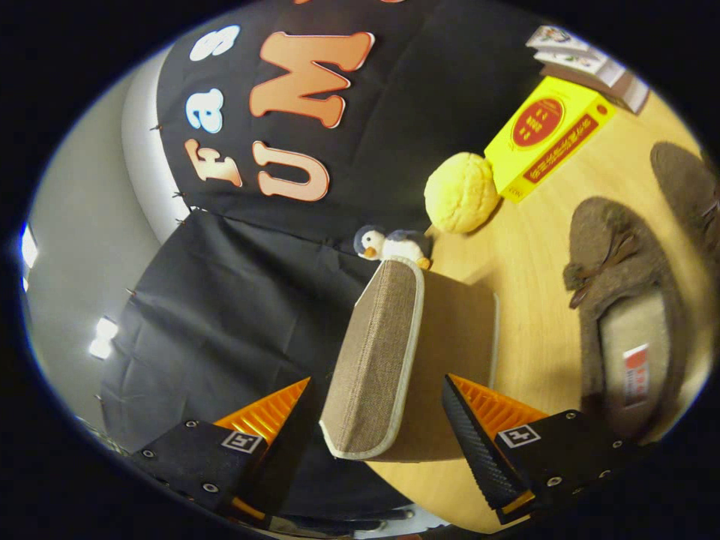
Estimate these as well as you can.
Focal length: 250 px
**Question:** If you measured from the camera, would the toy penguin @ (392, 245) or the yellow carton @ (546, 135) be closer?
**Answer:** the yellow carton

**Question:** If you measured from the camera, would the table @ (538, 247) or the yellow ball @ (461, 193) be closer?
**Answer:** the table

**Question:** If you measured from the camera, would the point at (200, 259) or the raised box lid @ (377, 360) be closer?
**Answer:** the raised box lid @ (377, 360)

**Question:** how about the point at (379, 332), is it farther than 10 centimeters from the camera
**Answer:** yes

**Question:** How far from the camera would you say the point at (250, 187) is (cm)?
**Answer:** 92.3 centimeters

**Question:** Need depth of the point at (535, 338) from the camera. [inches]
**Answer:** 7.5 inches

